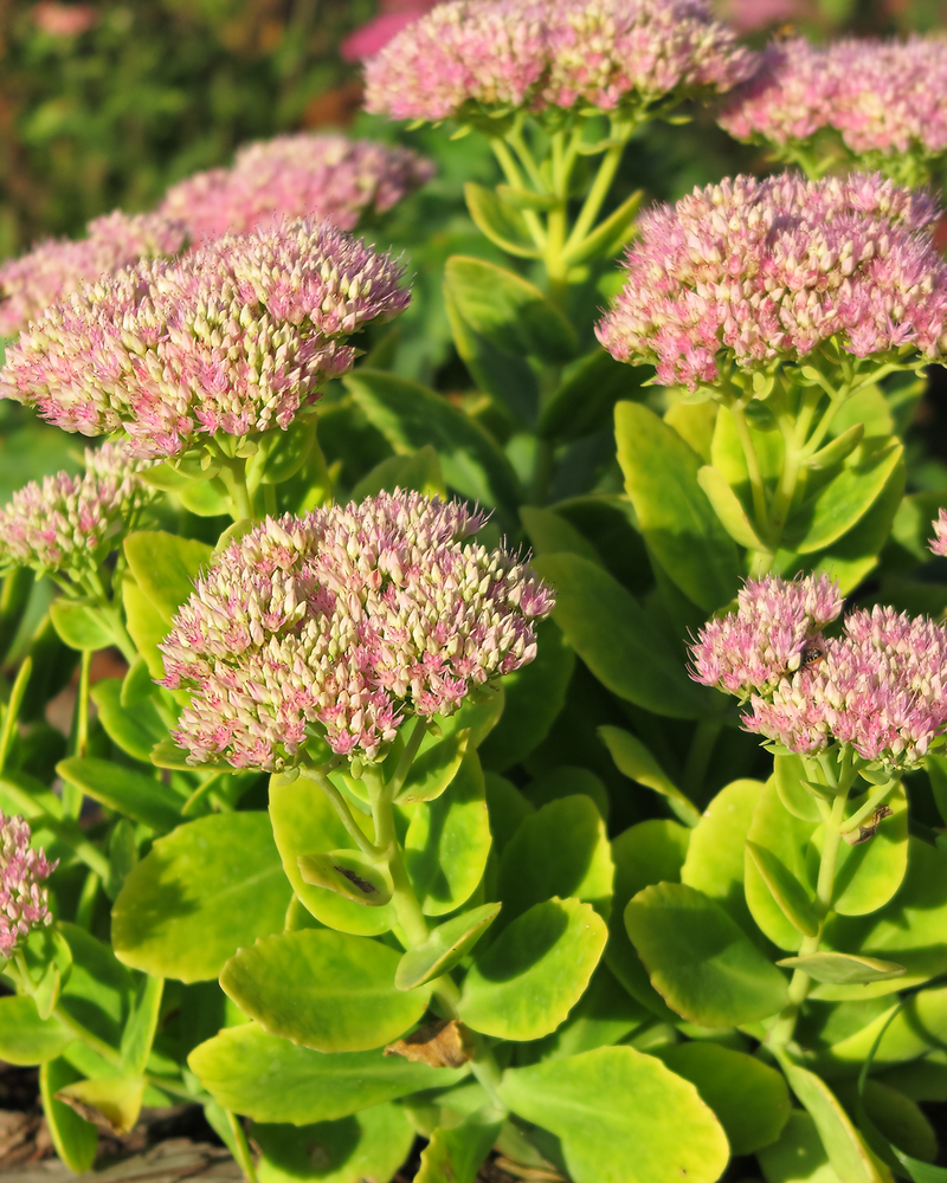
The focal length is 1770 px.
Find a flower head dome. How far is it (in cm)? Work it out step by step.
Position in the image: (346, 629)
Edge pixels: (168, 686), (527, 569)
Size in pixels = √((527 - 168)² + (686 - 569)²) = 378 px
Actual size ≈ 9.5 cm
Distance = focal length × actual size / size in pixels = 1770 × 9.5 / 378 = 44.5 cm
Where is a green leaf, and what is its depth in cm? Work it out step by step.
Position in the image: (303, 1078)
Edge pixels: (192, 1071), (462, 1078)
Size in pixels = √((462 - 192)² + (1078 - 1071)²) = 270 px
Actual size ≈ 7.6 cm
Distance = focal length × actual size / size in pixels = 1770 × 7.6 / 270 = 49.8 cm
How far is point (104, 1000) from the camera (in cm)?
54.9
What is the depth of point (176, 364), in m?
0.468
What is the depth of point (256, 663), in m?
0.440
